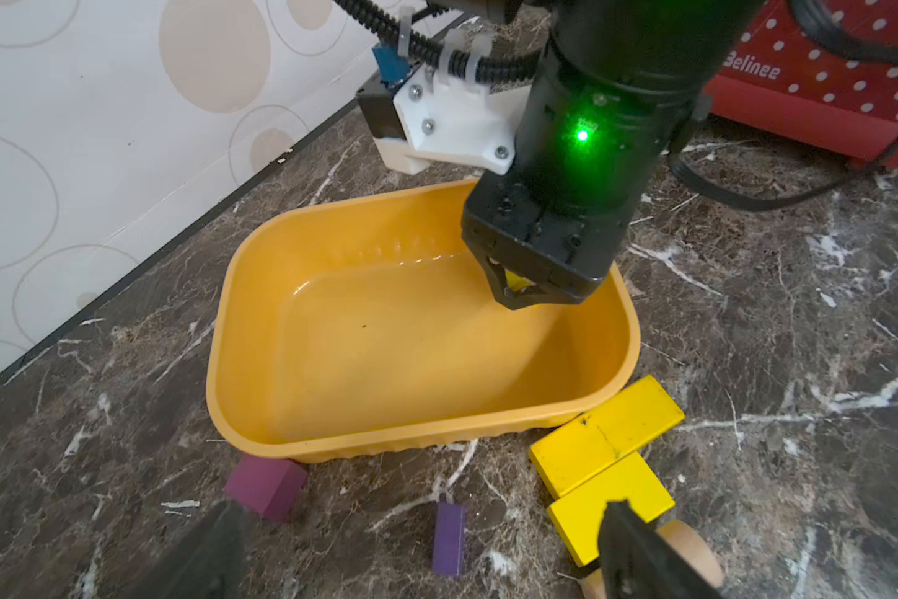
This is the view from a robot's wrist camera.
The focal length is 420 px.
**With x counting up from the image's left edge, would assigning the magenta cube at (266,482)'s x to the short yellow block at (621,425) by mistake give an x that is too small or too large?
(A) too large
(B) too small**
(B) too small

**Passing an item from the spot of the short yellow block at (621,425) to the spot of the magenta cube at (266,482), which image direction does it move: right or left?
(A) left
(B) right**
(A) left

